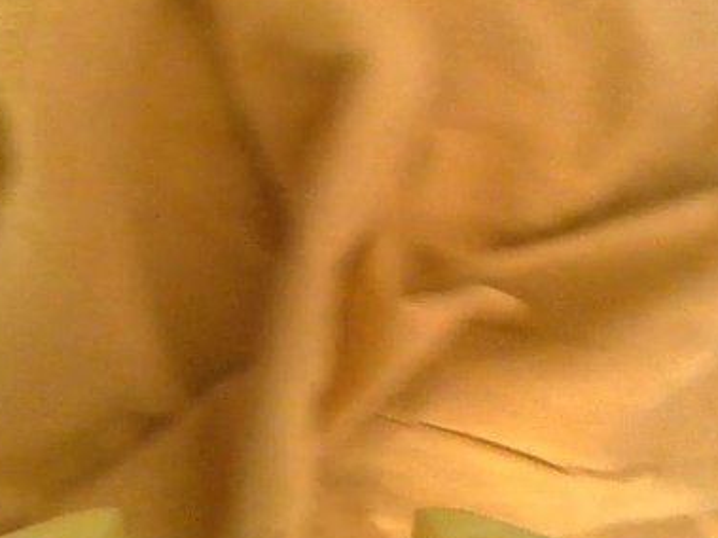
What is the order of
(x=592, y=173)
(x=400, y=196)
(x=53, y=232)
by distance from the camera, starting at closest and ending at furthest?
(x=53, y=232)
(x=400, y=196)
(x=592, y=173)

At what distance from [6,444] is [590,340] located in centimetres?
11.8

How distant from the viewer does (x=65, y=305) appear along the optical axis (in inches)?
5.07

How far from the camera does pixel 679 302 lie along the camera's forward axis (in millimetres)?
168

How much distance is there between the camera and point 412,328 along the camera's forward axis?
0.15 m

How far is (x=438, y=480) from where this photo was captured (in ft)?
0.51

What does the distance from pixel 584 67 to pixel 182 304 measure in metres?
0.10

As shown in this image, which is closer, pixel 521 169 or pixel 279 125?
pixel 279 125

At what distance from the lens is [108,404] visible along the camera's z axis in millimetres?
136

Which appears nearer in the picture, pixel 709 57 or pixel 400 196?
pixel 400 196

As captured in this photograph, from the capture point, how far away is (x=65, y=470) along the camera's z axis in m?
0.13

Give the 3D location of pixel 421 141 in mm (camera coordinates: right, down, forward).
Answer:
(12, -26, 154)

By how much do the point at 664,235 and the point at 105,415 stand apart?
0.409ft

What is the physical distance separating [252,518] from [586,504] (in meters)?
0.08

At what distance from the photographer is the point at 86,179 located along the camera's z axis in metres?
0.13

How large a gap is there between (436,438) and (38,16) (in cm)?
10.8

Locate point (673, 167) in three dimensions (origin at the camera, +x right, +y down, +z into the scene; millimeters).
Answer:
(74, -24, 186)

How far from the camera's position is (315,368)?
13.9 centimetres

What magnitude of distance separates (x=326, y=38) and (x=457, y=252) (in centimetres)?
5.2

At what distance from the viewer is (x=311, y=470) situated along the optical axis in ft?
0.47

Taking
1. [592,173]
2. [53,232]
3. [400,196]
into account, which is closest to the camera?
[53,232]

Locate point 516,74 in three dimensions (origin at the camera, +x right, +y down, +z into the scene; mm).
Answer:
(33, -41, 163)
